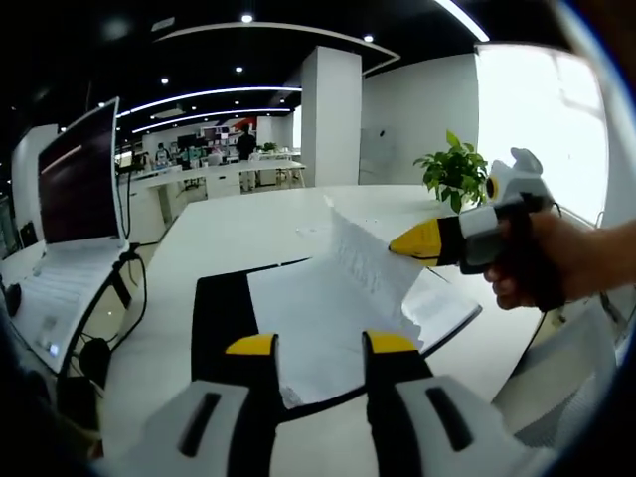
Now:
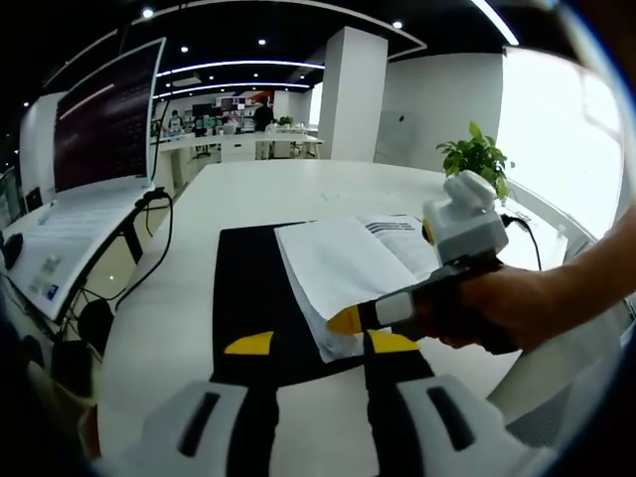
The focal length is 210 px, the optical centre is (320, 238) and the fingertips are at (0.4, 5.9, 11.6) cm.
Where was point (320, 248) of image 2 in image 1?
[293, 295]
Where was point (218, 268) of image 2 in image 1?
[195, 318]
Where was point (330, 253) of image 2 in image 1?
[304, 300]
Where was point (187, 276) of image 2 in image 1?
[169, 326]
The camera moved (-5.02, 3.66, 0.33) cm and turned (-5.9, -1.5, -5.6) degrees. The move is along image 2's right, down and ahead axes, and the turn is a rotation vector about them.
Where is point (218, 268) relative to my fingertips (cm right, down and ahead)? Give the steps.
Same point in image 1: (195, 318)
Lens distortion: too large to triangulate
Estimated depth ≈ 30.3 cm
Right of the camera ≈ -16.2 cm
Down from the camera ≈ 4.9 cm
From the fingertips = (right, down, depth) - fingertips = (-16.2, 4.9, 30.3) - (0.4, 5.9, 11.6) = (-16.6, -1.0, 18.7) cm
Would closing now pinch that exact spot? no
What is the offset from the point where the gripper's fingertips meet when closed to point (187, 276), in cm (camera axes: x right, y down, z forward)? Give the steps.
Same point in image 1: (169, 326)
Lens distortion: too large to triangulate
Estimated depth ≈ 27.7 cm
Right of the camera ≈ -20.8 cm
Down from the camera ≈ 6.0 cm
From the fingertips = (right, down, depth) - fingertips = (-20.8, 6.0, 27.7) - (0.4, 5.9, 11.6) = (-21.2, 0.1, 16.1) cm
Would closing now pinch that exact spot? no
